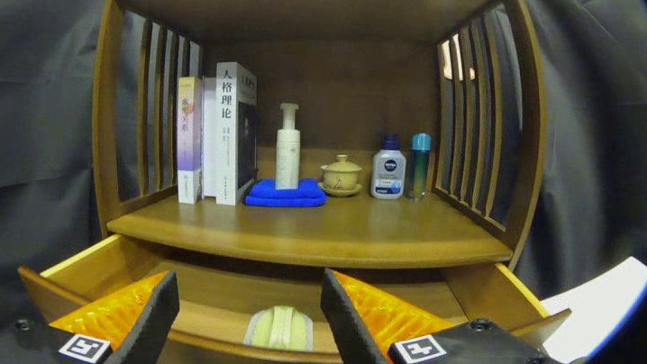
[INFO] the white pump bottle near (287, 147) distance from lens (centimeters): 52.9
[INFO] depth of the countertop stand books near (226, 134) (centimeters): 45.3
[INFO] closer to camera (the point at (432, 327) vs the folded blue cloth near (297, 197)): point at (432, 327)
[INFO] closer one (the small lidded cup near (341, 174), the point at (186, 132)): point at (186, 132)
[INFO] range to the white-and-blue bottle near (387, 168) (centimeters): 55.1
